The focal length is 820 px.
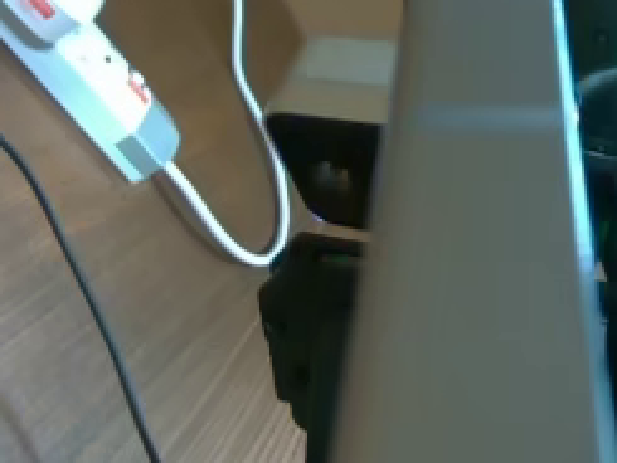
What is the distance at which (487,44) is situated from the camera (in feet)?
0.283

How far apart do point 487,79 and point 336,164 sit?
0.103 metres

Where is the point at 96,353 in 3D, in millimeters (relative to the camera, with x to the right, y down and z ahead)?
(-105, 62, 459)

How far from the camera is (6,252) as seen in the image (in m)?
0.435

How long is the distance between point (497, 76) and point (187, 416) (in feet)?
1.447

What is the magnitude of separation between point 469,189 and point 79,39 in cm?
48.1

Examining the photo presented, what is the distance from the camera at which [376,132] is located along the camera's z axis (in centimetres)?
16.8

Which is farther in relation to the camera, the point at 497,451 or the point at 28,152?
the point at 28,152

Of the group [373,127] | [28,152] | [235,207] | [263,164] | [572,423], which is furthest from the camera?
[263,164]

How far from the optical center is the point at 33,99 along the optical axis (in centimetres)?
50.0

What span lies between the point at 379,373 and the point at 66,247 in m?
0.427

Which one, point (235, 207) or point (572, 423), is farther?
point (235, 207)

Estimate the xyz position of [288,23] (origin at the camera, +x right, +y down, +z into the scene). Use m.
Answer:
(-0.020, -0.233, 0.920)

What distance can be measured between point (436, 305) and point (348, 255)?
0.149 meters

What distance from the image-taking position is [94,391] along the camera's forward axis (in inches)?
17.56

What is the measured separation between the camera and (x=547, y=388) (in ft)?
0.191

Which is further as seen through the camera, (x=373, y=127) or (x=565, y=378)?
(x=373, y=127)

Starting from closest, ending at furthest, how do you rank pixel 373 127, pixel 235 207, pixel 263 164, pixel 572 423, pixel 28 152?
pixel 572 423 < pixel 373 127 < pixel 28 152 < pixel 235 207 < pixel 263 164

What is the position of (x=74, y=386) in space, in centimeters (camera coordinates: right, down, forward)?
(-11.0, 7.4, 43.7)

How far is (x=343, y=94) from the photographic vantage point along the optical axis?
6.62 inches

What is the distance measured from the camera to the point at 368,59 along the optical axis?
0.171 metres

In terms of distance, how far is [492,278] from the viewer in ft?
0.215

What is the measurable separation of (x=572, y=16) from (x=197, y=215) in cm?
40.3
